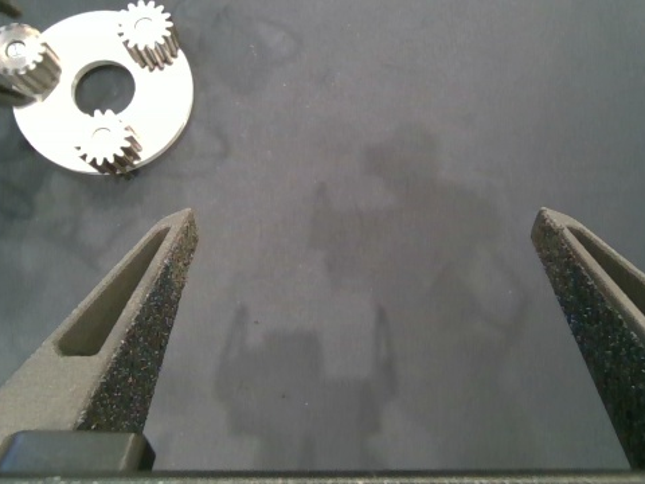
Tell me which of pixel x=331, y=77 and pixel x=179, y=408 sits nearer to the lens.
Pixel x=179, y=408

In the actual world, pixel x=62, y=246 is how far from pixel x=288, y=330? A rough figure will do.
182 mm

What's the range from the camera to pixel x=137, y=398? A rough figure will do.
86 mm

